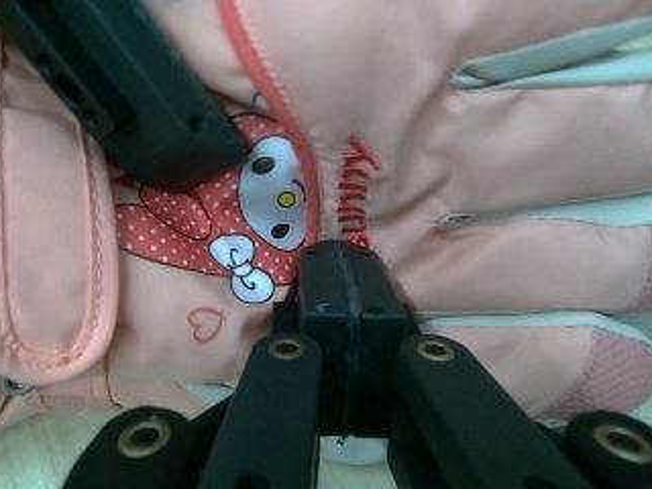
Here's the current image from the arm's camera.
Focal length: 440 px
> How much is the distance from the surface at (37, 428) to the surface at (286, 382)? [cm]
Estimated: 9 centimeters.
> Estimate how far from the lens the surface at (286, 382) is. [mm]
61 millimeters.
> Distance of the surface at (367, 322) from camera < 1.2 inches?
No.
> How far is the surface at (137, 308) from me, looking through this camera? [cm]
11 centimeters from the camera.
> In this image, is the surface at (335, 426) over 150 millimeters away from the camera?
No.
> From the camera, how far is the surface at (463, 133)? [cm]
I'd estimate 10 centimeters.
